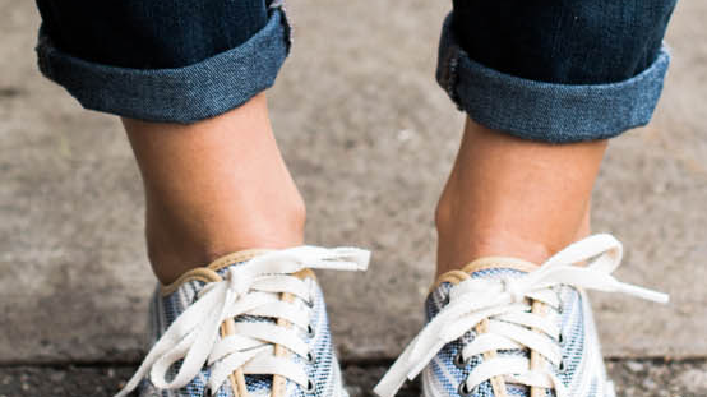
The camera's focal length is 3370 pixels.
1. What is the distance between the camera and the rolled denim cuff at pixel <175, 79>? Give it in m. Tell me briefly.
Around 1.5 metres.
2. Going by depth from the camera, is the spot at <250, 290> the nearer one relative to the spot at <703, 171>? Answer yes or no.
yes
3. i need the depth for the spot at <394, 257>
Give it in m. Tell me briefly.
1.8 metres.
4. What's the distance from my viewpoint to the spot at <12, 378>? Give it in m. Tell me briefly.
Close to 1.6 metres.
